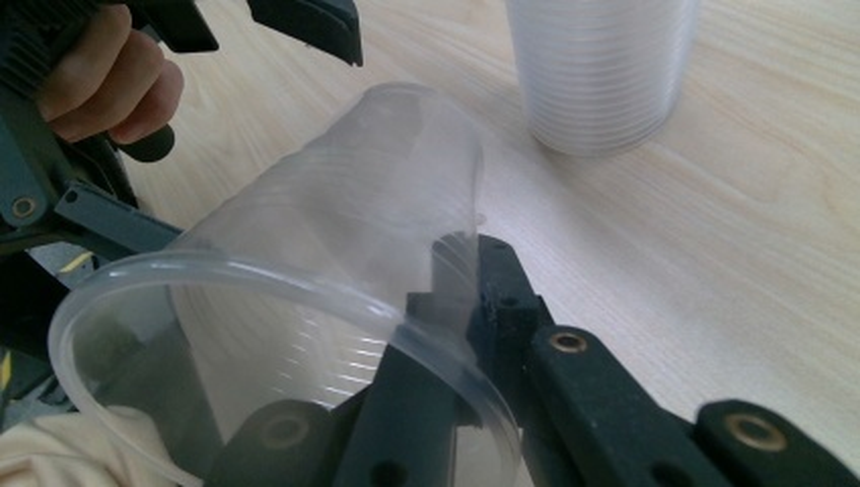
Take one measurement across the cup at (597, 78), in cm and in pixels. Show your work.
Physical span ≈ 6.6 cm
Endpoints: (520, 78), (680, 78)
Span in the image = 680 - 520 = 160 px
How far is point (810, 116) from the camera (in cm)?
17.9
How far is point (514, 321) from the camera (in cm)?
7.9
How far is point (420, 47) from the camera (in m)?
0.280
